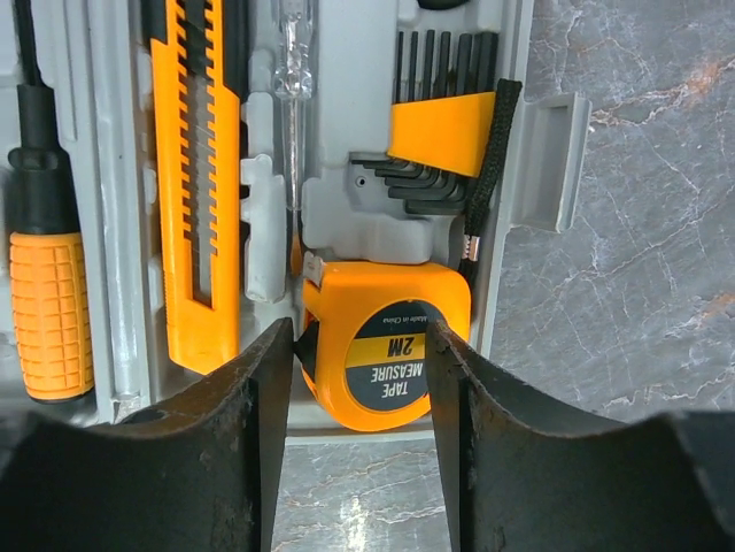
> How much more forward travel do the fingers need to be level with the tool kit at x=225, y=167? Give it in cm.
In the pointing direction, the distance still to close between the jaws and the tool kit at x=225, y=167 is 3.1cm.
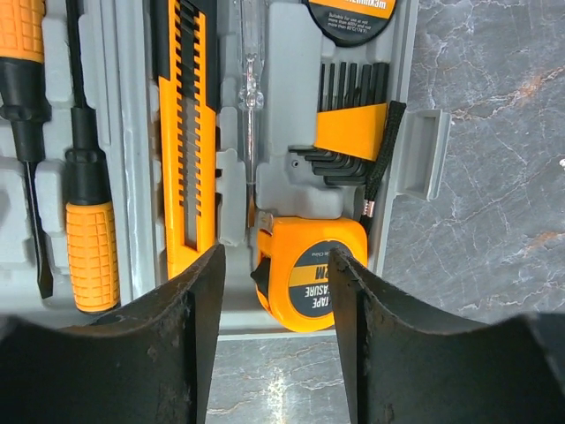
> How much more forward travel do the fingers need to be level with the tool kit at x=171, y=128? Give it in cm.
In the pointing direction, the distance still to close between the jaws and the tool kit at x=171, y=128 is 4.2cm.
